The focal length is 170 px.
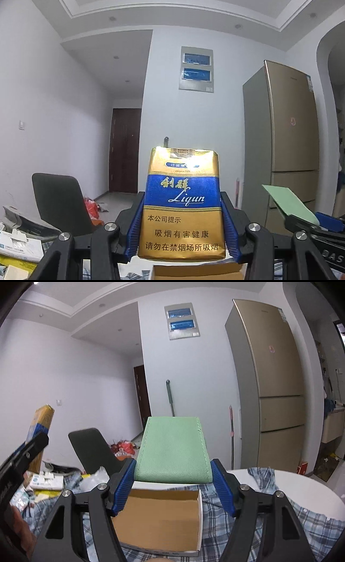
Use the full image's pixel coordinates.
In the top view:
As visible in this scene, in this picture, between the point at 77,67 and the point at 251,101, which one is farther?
the point at 77,67

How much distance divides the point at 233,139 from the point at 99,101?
289.8 centimetres

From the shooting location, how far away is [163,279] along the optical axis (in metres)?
0.285

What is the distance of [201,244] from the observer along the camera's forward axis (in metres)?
0.079

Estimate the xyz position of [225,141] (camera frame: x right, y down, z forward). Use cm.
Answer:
(47.0, 1.1, 141.8)

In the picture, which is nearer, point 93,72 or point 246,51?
point 246,51

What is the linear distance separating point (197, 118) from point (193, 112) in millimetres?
63

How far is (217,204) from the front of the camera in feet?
0.315

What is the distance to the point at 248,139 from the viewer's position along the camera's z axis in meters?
1.344

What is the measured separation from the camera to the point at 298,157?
912mm

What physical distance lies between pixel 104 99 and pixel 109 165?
5.335 ft

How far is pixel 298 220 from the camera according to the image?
12.5 centimetres

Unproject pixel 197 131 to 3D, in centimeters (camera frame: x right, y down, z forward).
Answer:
(21.2, -7.3, 142.3)

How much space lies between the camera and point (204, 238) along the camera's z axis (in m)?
0.081

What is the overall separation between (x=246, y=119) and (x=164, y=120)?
743mm

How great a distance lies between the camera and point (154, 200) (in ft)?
0.322

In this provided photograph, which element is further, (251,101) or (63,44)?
(63,44)
